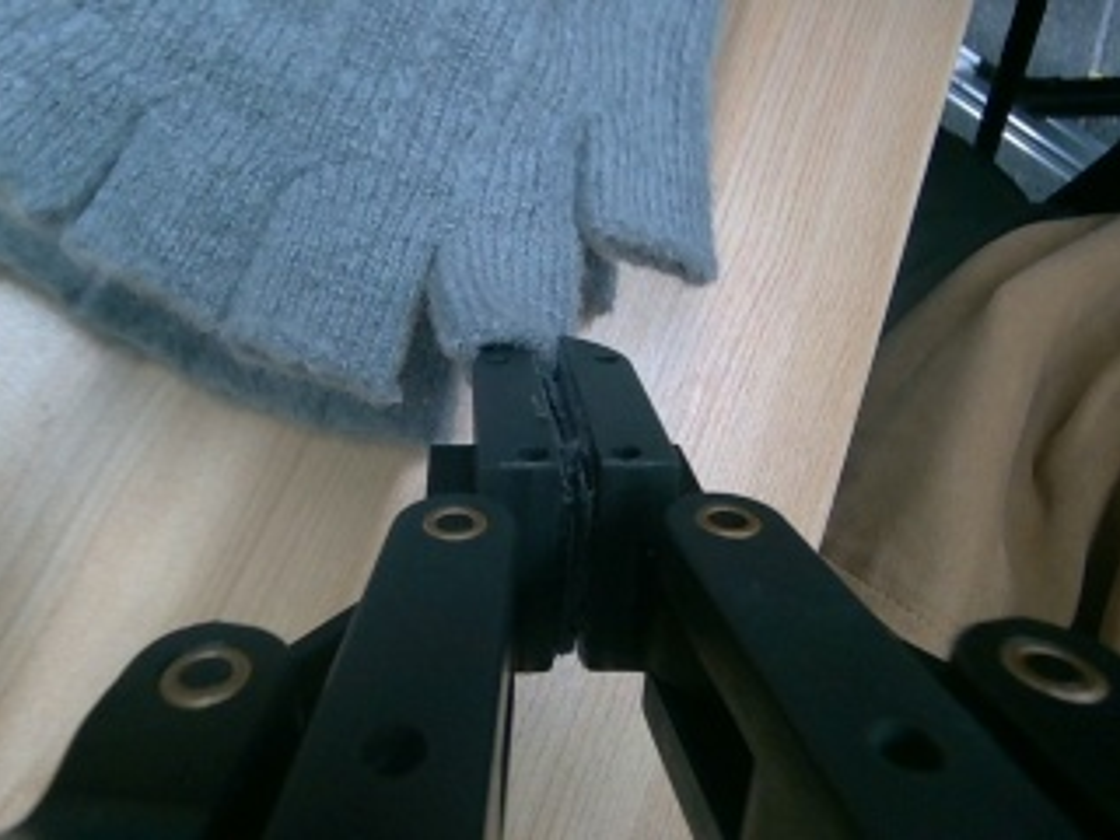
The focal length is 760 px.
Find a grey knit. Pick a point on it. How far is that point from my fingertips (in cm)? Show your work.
Where the fingertips would meet: at (558, 470), depth ≈ 11.4 cm
Grey knit: at (330, 166), depth ≈ 11.1 cm
Forward = object depth - fingertip depth = 11.1 - 11.4 = -0.3 cm
Right of the fingertips ≈ -3.3 cm
Down from the fingertips ≈ -4.5 cm
Distance = sqrt(forward^2 + right^2 + down^2) = sqrt((-0.3)^2 + (-3.3)^2 + (-4.5)^2) = 5.6 cm
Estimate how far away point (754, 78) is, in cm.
18.9
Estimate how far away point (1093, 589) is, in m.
0.207
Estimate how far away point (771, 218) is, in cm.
18.3
